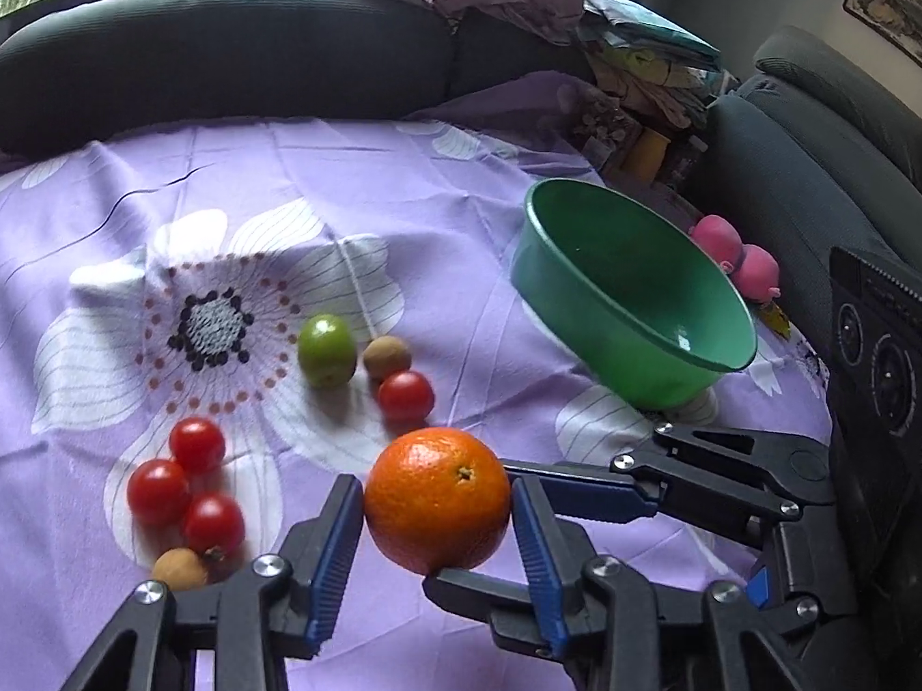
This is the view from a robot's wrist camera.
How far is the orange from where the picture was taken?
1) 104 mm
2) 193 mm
1
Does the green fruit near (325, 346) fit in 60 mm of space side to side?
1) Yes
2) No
1
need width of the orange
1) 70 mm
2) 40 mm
2
